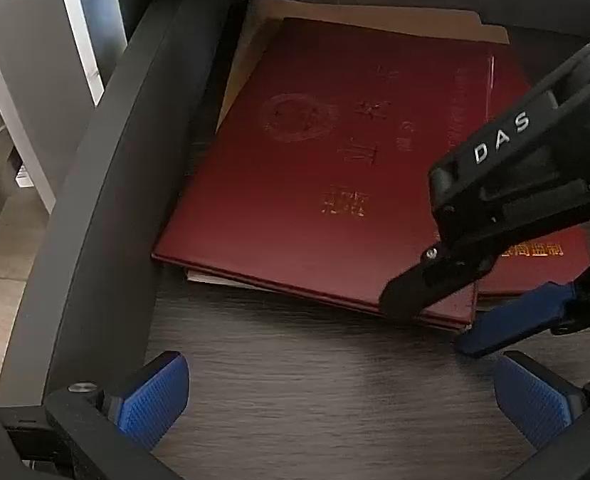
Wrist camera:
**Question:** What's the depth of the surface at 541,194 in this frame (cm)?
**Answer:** 13.4 cm

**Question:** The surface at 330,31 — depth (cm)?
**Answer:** 34.8 cm

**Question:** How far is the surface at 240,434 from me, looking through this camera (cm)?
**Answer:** 20.7 cm

